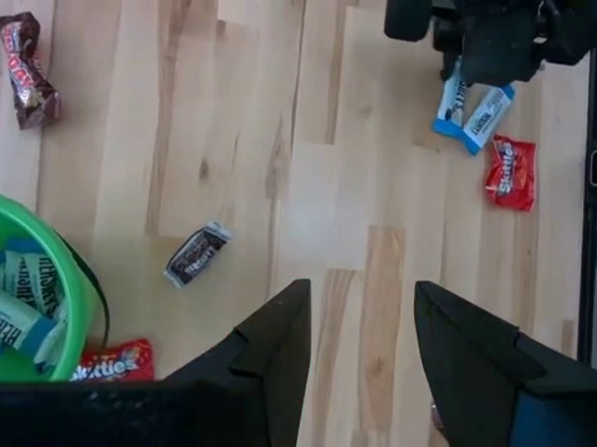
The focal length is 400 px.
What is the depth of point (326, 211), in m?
0.416
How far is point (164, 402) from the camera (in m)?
0.035
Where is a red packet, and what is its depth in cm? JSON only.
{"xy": [511, 174], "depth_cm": 45.1}
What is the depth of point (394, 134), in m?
0.437
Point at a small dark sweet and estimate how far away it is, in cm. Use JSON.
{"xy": [35, 94], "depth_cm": 34.0}
